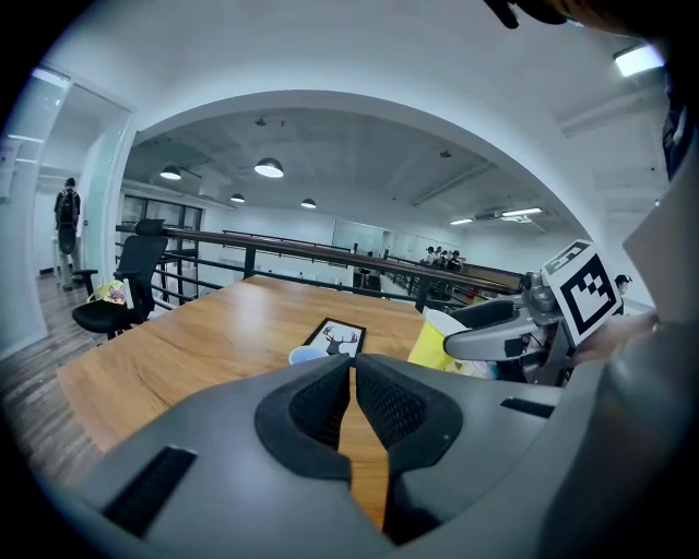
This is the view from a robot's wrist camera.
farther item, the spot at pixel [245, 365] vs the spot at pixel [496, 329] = spot at pixel [245, 365]
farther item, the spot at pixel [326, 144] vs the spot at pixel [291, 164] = spot at pixel [291, 164]
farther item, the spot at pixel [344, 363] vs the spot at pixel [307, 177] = spot at pixel [307, 177]
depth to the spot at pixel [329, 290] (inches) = 37.5
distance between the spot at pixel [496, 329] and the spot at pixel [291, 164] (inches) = 229.3
